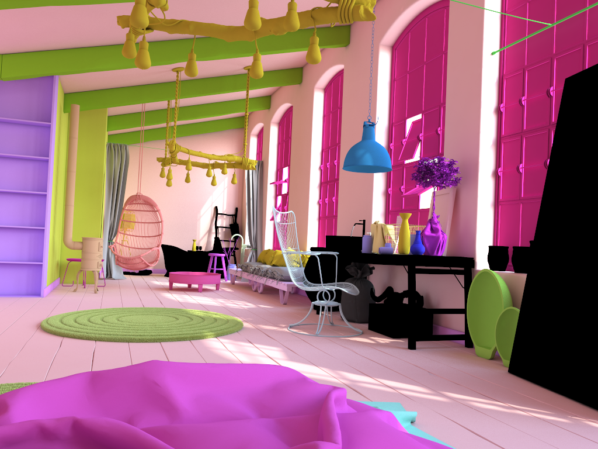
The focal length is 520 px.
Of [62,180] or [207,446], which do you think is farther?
[62,180]

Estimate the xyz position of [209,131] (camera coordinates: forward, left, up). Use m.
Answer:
(13.01, 2.25, 2.47)

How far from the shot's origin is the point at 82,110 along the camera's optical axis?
27.4ft

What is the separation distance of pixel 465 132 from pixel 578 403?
277cm

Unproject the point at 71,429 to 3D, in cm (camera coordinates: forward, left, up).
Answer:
(110, 48, -42)

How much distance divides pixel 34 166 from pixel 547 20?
642 centimetres

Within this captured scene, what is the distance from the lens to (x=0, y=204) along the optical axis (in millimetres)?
6974

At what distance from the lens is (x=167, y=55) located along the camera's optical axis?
673 centimetres

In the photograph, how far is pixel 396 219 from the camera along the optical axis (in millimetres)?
6544

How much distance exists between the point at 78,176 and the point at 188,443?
8.86 m

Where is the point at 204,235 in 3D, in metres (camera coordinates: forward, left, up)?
(13.10, 2.39, -0.14)

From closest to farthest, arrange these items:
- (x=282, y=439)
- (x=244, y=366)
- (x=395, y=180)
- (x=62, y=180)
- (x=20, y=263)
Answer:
(x=282, y=439)
(x=244, y=366)
(x=395, y=180)
(x=20, y=263)
(x=62, y=180)

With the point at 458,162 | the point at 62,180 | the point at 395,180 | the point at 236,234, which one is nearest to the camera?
the point at 458,162

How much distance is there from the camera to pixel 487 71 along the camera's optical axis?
190 inches

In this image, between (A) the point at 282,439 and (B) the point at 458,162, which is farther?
(B) the point at 458,162

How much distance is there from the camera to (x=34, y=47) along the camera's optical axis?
19.9ft

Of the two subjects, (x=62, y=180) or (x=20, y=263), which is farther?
(x=62, y=180)

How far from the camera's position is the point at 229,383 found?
5.24 feet

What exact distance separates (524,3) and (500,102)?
2.85 ft

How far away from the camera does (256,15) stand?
9.77 feet

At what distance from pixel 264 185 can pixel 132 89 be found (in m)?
3.84

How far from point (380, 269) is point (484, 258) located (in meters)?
1.78

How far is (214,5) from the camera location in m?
5.92
